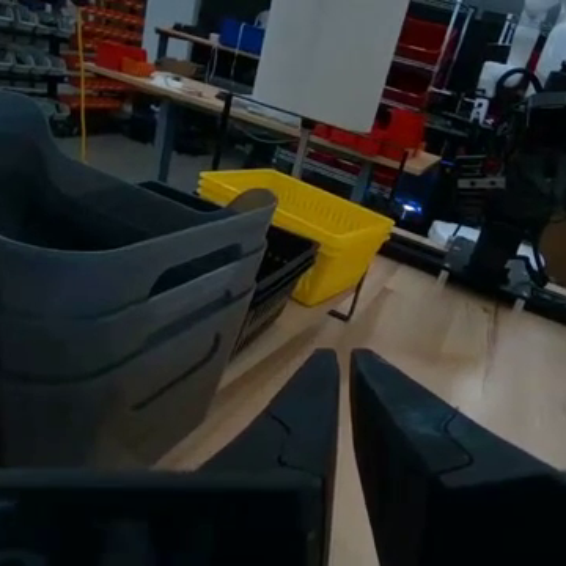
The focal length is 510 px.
- the black basket at (272, 293) forward distance from tips along the gripper's axis (centimetres): 20.9
- the yellow basket at (341, 266) distance (gripper tips) (centimetres): 32.8
- L/R offset from the gripper to the black basket at (272, 293) (centimetres): left: 3.0
